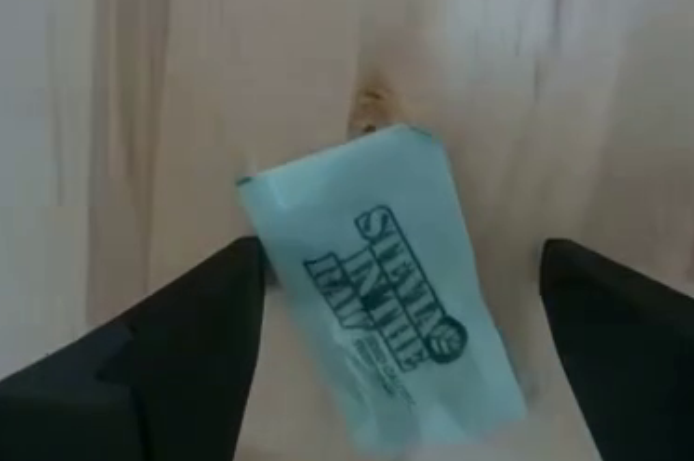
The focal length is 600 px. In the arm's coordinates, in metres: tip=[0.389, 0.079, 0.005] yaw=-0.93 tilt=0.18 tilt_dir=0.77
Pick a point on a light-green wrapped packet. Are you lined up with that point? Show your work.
Light-green wrapped packet: pixel (387, 290)
Spot straight below the gripper: (406, 264)
Error right in the picture ≈ -0.003 m
Error up in the picture ≈ -0.005 m
Picture right, in the arm's axes = (cos(yaw), sin(yaw)) = (cos(-0.93), sin(-0.93)) = (0.598, -0.802)
Picture up, in the arm's axes = (-sin(yaw), cos(yaw)) = (0.802, 0.598)
Move = error right × picture right + error up × picture up = -0.003 × (0.598, -0.802) + (-0.005) × (0.802, 0.598) = (-0.006, -0.001) m
Goal = tip + move = (0.389, 0.079) + (-0.006, -0.001) = (0.383, 0.078) m
Distance to move = √((-0.006)² + (-0.001)²) = 0.006 m
Lined up (within 0.02 m)? 0.006 < 0.02, so yes
